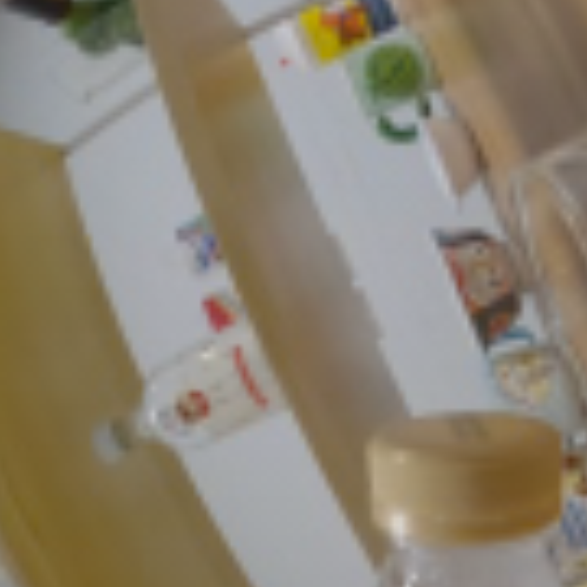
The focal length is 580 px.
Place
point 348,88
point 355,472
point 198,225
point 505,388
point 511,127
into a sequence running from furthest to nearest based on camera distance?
point 198,225
point 348,88
point 505,388
point 511,127
point 355,472

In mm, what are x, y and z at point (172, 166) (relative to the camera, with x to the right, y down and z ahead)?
(-502, -513, 2223)

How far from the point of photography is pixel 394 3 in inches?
24.36

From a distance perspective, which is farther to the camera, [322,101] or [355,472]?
[322,101]

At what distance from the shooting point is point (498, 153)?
18.69 inches

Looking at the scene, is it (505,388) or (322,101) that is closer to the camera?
(505,388)

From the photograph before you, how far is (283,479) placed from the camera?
2127mm

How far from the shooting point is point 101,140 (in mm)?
2314

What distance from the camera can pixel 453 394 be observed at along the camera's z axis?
6.434ft

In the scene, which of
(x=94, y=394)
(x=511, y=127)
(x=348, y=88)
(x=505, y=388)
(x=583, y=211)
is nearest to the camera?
(x=583, y=211)

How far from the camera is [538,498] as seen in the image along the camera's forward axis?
80mm

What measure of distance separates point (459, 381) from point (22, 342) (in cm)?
183.4

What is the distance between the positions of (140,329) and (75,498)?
6.707 feet

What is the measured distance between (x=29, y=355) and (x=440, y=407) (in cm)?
183.9

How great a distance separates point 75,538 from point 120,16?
251 millimetres

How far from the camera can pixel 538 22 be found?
0.804ft

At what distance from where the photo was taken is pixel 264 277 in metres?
0.186

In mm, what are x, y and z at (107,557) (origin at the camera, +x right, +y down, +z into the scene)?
(-112, 137, 282)

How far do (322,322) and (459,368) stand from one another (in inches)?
72.03

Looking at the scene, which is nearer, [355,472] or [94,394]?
[355,472]

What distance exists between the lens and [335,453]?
0.178 metres

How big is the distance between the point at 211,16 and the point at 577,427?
1.692ft

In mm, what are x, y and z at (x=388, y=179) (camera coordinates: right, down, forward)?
(321, -415, 2012)
